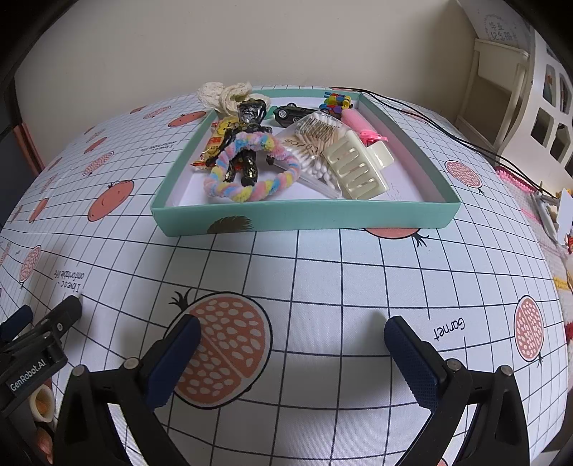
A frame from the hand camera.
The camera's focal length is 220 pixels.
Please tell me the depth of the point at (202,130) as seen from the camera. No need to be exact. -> 208 mm
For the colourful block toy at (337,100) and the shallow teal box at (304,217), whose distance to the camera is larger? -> The colourful block toy
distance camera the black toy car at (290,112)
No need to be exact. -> 227 mm
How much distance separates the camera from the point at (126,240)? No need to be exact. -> 151 mm
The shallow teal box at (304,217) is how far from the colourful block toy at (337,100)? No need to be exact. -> 222 mm
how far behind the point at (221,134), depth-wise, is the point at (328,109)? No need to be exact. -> 69 mm
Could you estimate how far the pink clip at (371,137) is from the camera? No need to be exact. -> 184 mm
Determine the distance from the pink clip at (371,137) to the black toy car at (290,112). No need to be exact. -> 106 mm
